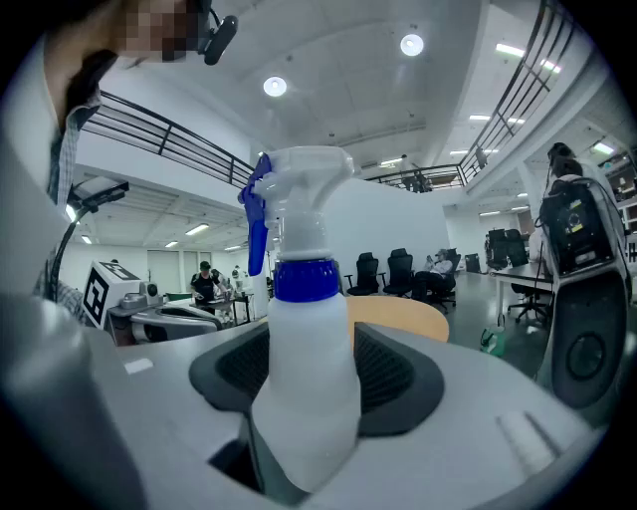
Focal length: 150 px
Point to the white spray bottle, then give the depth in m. (304, 380), 0.07m
